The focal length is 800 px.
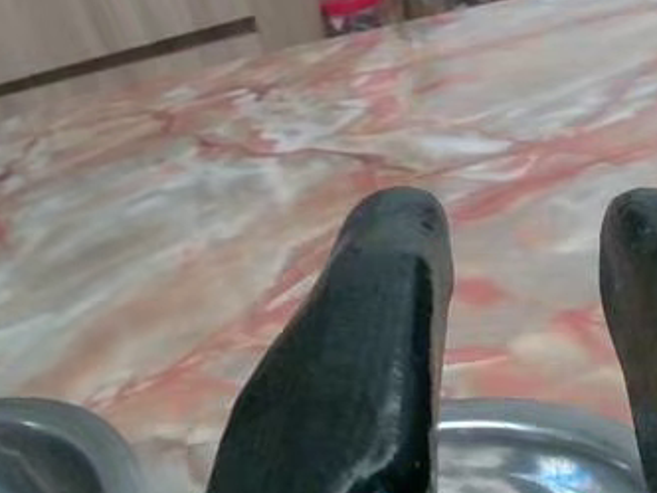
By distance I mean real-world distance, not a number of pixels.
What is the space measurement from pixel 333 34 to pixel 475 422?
120.0 centimetres

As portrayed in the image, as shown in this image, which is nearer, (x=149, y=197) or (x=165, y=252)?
(x=165, y=252)

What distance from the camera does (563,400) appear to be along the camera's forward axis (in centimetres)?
22.8

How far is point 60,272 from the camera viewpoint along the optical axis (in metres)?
0.457

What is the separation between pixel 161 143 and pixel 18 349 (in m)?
0.292

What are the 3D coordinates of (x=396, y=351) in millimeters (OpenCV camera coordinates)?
(6, 8, 64)

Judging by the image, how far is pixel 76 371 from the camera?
1.129 feet

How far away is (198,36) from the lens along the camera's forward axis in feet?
3.813

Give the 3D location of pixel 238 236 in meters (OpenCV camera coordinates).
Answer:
(-0.046, -0.006, 0.423)

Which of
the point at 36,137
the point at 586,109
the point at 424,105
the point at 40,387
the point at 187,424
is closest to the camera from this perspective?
the point at 187,424

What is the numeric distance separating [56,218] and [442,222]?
49.3cm

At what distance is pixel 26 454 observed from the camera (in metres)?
0.216

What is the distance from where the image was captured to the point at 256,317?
0.336 meters

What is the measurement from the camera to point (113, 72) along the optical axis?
4.050 feet

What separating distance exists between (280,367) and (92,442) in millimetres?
150

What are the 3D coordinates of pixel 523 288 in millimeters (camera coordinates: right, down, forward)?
(72, 15, 290)

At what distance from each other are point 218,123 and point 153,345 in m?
0.329

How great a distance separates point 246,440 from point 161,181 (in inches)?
19.80

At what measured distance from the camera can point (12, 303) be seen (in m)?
0.437

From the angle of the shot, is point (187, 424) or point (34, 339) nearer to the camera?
point (187, 424)

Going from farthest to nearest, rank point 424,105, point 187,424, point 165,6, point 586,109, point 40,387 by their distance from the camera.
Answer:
1. point 165,6
2. point 424,105
3. point 586,109
4. point 40,387
5. point 187,424

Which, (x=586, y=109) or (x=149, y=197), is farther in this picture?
(x=149, y=197)

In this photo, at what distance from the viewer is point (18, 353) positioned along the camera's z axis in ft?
1.243
